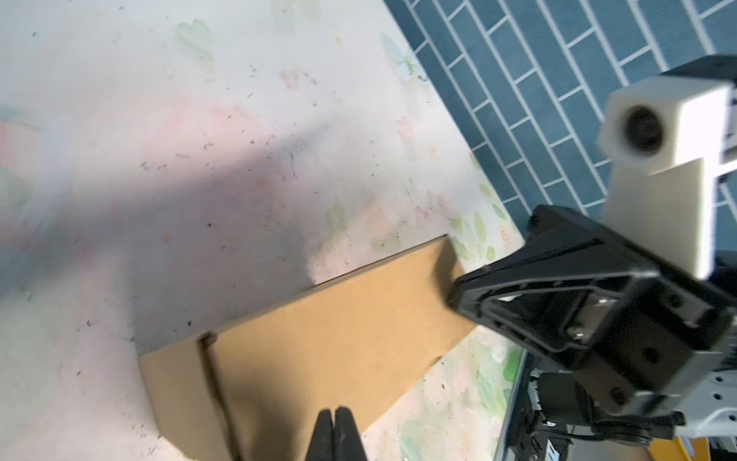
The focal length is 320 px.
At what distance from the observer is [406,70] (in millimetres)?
546

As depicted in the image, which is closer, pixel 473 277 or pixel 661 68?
pixel 473 277

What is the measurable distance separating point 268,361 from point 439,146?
1.613ft

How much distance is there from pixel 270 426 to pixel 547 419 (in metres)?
0.498

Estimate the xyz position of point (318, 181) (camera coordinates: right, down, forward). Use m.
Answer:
(-0.056, -0.048, 0.343)

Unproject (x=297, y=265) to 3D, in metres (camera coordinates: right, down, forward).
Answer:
(-0.069, 0.032, 0.296)

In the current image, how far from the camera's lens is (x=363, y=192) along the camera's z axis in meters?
0.386

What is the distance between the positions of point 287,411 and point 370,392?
0.040m

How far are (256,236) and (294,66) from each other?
0.207m

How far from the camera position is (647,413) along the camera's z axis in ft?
0.540

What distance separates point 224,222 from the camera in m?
0.259

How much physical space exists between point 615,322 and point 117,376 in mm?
280

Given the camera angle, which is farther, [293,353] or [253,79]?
[253,79]

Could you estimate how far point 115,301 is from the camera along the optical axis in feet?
0.636

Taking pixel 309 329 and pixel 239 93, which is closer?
pixel 309 329

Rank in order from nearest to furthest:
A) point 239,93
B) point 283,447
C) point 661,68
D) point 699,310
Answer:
point 283,447 → point 699,310 → point 239,93 → point 661,68

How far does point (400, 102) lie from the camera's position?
502 millimetres

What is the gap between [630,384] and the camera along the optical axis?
0.161 meters

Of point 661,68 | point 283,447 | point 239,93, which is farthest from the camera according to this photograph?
point 661,68

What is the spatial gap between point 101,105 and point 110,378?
0.599ft

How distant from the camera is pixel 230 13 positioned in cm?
32.8

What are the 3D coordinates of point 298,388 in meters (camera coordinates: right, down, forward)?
(-0.025, 0.051, 0.109)

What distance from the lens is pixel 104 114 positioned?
8.64 inches
